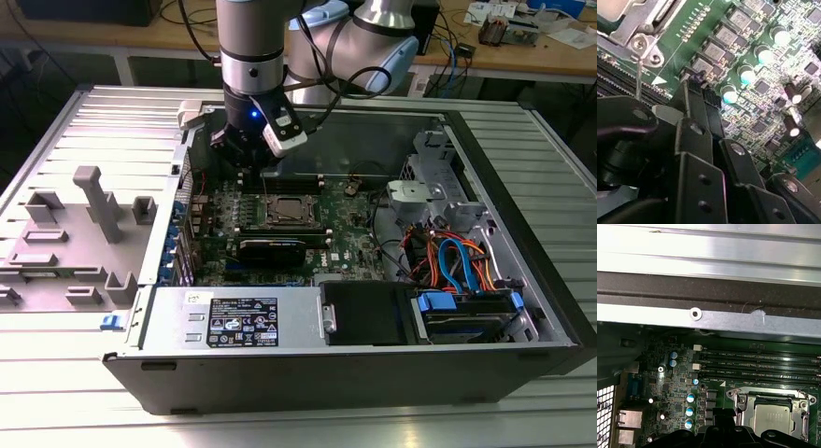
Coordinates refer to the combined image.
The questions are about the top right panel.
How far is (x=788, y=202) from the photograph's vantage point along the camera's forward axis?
0.115 m

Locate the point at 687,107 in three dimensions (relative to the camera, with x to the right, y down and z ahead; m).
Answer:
(-0.008, -0.002, 0.140)

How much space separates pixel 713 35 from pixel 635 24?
40mm

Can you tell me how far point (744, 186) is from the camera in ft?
0.345

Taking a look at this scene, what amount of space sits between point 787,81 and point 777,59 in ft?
0.049

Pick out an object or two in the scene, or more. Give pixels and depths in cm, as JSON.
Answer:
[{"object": "thin metal lever rod", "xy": [640, 74], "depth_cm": 20.3}]

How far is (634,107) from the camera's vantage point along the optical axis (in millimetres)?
114

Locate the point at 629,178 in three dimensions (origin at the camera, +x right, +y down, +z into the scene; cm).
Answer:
(-2.4, 2.0, 10.9)

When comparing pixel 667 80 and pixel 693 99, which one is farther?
pixel 667 80

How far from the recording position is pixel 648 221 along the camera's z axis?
8.3cm

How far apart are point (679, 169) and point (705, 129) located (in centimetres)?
3.7

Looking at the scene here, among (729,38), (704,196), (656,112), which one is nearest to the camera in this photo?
(704,196)

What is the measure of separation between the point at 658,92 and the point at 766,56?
0.205 ft

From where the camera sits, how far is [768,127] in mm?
230

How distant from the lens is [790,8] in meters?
0.194

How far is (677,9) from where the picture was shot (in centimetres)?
18.4

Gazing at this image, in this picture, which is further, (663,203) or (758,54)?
(758,54)

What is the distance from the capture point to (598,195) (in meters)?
0.107
